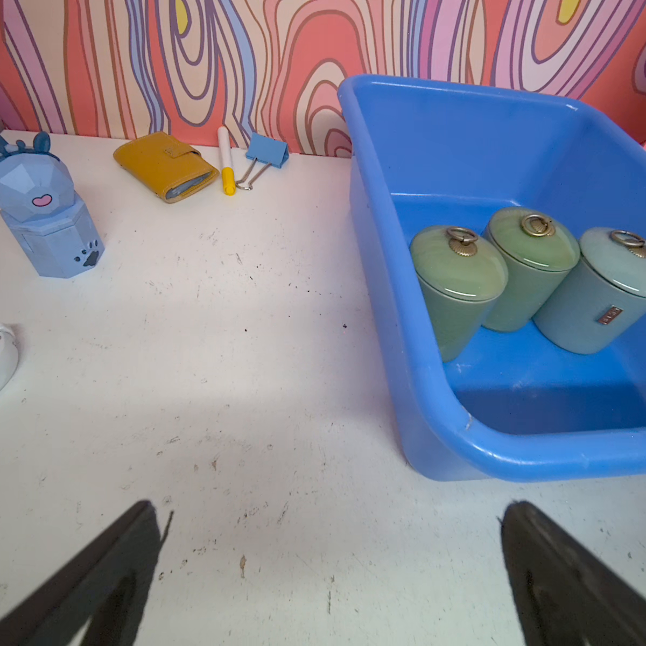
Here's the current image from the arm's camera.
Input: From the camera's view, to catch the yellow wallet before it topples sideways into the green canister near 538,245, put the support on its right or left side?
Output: right
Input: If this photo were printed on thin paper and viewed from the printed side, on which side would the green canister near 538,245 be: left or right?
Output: right
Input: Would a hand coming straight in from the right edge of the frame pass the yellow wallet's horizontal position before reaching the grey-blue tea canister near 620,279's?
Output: no
